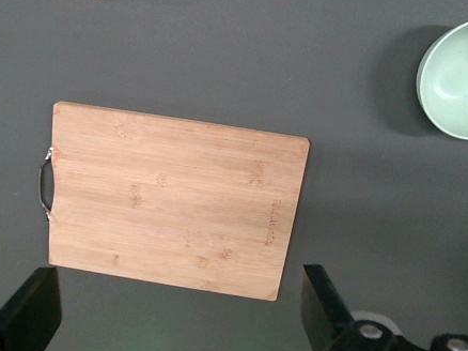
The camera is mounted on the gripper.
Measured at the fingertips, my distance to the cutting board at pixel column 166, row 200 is 392 millimetres.
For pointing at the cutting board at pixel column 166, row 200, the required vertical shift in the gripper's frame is down.
